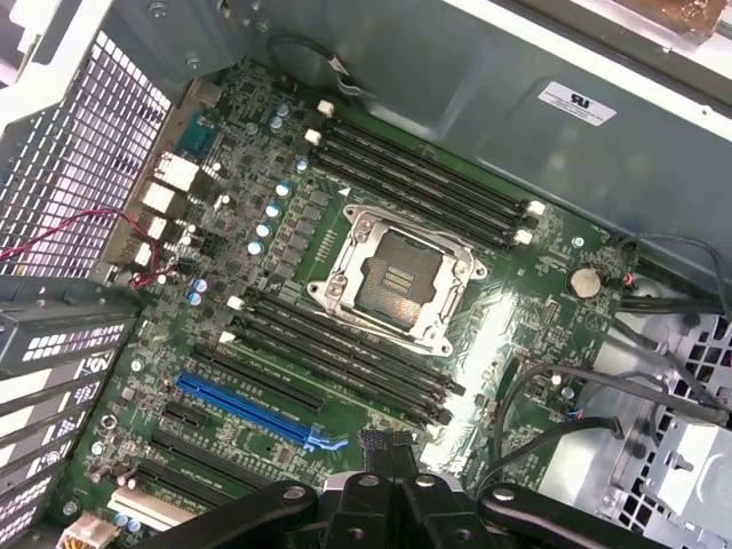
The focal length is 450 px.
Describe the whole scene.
A green circuit board is mounted in an open grey metal computer case, with a metal-framed socket near its middle and long black slots around it. A blue slot sits toward the lower left, and dark cables run along the right side. A black gripper is at the bottom of the view.
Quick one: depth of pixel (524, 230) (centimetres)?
Approx. 28.8 centimeters.
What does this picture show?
It shows the inside of an open computer case, with a green motherboard and a black gripper reaching in from the bottom edge.
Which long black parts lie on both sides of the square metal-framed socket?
The memory slots
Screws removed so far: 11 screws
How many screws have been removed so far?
11 screws
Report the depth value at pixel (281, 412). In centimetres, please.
Approx. 29.5 centimeters.
